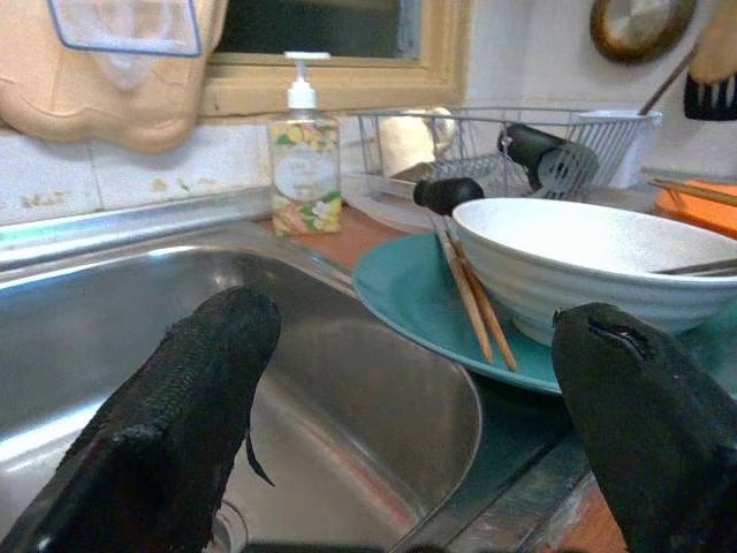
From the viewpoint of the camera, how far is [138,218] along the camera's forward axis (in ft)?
1.626

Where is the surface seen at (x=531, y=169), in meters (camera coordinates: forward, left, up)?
(0.573, -0.197, 0.134)

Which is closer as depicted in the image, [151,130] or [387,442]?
[387,442]

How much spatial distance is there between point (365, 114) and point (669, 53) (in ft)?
1.571

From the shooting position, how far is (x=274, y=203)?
504 mm

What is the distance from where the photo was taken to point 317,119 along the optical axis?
47.7 centimetres

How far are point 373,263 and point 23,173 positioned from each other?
14.52 inches

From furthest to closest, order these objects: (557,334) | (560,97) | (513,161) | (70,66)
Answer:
(560,97) > (513,161) > (70,66) > (557,334)

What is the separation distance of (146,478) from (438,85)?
802 mm

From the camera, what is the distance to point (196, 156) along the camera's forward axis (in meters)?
0.539

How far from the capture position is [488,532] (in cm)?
17.6

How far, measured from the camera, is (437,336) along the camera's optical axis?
0.261m

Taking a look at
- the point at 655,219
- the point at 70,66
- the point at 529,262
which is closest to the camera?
the point at 529,262

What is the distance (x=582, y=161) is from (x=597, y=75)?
312mm

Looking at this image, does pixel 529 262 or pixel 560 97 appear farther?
pixel 560 97

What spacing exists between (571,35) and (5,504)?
3.212ft

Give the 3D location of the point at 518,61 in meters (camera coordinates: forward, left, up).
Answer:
(0.872, -0.277, 0.410)

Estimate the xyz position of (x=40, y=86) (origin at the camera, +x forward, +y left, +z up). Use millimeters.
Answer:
(418, 300, 174)

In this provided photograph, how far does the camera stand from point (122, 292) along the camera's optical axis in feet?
1.420

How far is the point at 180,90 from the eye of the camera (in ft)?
1.612

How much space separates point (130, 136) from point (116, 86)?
1.88 inches

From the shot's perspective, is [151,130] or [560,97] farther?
[560,97]

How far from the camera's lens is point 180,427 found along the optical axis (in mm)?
61
